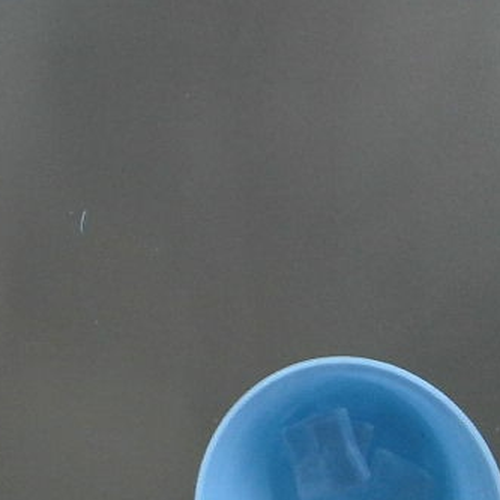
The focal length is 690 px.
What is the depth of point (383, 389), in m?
0.206
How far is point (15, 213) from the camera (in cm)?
30.4
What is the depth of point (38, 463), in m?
0.277
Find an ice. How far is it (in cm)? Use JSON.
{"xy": [329, 464], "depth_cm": 24.1}
